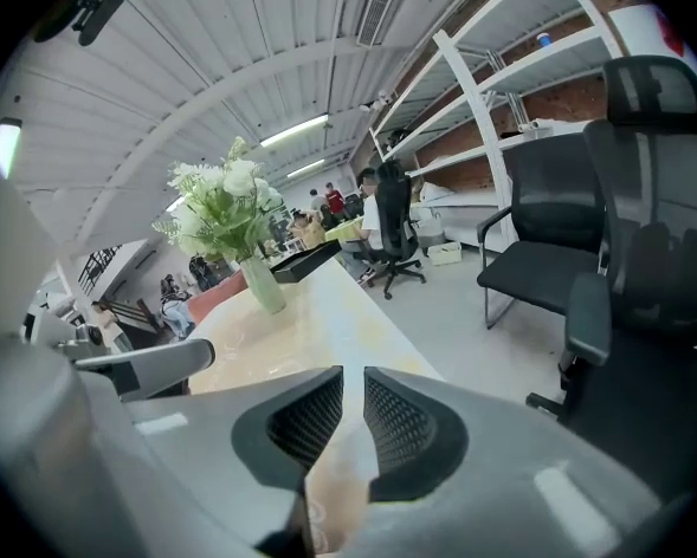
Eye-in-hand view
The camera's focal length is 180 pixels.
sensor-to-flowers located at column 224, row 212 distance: 23 cm
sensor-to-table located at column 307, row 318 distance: 29 cm
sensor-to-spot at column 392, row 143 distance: 216 cm
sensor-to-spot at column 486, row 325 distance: 88 cm
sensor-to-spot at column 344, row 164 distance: 478 cm
